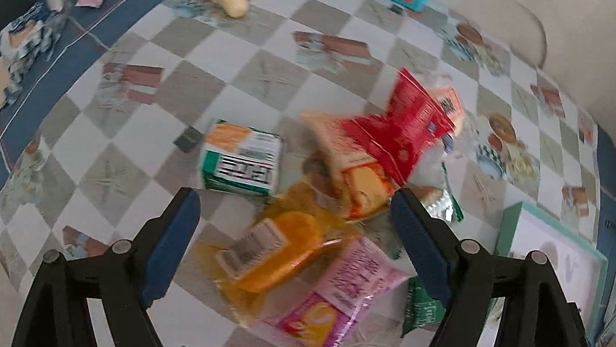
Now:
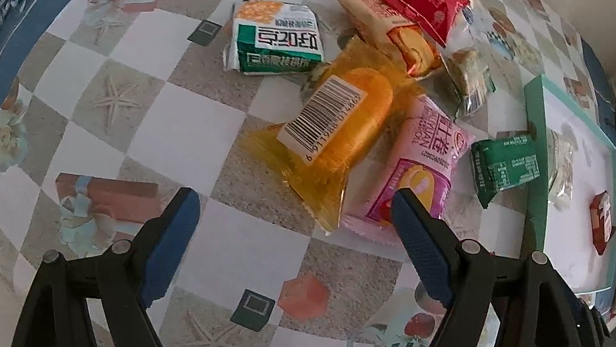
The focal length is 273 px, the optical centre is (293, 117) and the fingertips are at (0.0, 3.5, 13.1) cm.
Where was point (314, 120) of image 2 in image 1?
[240, 255]
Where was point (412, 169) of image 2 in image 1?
[320, 304]
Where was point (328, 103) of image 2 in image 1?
[254, 244]
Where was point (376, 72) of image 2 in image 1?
[310, 217]
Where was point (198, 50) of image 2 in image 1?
[180, 156]
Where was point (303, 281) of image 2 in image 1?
out of view
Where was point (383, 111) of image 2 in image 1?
[305, 255]
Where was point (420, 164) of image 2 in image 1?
[328, 302]
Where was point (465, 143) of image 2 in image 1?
[387, 287]
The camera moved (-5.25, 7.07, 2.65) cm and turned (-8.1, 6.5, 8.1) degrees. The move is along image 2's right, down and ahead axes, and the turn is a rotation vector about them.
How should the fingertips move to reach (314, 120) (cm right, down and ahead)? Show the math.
Match in image 1: (240, 255)
Lens distortion: too large to triangulate
Estimated depth ≈ 14.1 cm
Right of the camera = (x - centre x) × depth / focal length = (314 - 293) × 14.1 / 273 = 1.1 cm
Down from the camera = (y - centre y) × depth / focal length = (120 - 117) × 14.1 / 273 = 0.2 cm
Offset = (right, down, depth) - fingertips = (1.1, 0.2, 14.1) - (0.0, 3.5, 13.1) = (1.1, -3.3, 1.0) cm
Would the fingertips close on that exact spot? no
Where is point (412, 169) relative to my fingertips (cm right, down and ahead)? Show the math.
Match in image 1: (320, 304)
Lens distortion: noticeable, but triangulation still works here
Without the rotation = (320, 304) rotated by (8.1, -6.5, -8.1) degrees = (309, 248)
Disparity in x = 309 - 412 = -103 px
Pixels from centre = 309 - 293 = 16 px
Depth = (focal length × move right - pixels from centre × move ahead) / disparity = (273 × (-5.25) - 16 × 2.65) / (-103) = (-1433.25 - 42.4) / (-103) = -1475.65 / (-103) = 14.3 cm
Right of the camera ≈ 6.8 cm
Down from the camera ≈ 3.0 cm
Offset = (right, down, depth) - fingertips = (6.8, 3.0, 14.3) - (0.0, 3.5, 13.1) = (6.8, -0.5, 1.2) cm
Would the fingertips close on that exact spot? no
